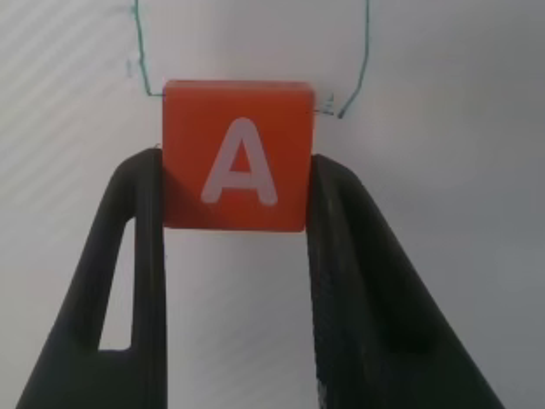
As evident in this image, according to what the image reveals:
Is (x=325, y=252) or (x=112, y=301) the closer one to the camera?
(x=325, y=252)

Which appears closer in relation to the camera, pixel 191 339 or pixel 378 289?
pixel 378 289

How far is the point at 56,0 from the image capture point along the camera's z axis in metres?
0.138

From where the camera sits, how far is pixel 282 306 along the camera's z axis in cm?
17.2

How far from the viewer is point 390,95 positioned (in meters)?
0.152

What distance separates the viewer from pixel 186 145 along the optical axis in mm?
113

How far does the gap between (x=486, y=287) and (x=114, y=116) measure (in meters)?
0.116

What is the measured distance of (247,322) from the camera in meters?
0.173

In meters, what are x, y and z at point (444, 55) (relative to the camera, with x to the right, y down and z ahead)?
(0.042, -0.037, 0.149)

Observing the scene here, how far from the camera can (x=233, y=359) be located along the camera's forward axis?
0.581ft

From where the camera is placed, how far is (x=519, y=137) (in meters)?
0.157

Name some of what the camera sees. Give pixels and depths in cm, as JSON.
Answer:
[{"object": "block", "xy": [236, 154], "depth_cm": 11.3}]

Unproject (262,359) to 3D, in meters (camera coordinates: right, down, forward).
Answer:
(-0.003, 0.048, 0.178)

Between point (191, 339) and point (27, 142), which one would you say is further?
point (191, 339)

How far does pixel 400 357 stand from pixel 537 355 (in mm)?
120

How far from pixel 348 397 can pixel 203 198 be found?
0.163 ft

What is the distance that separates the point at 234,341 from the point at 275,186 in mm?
77

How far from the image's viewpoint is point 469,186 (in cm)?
16.1
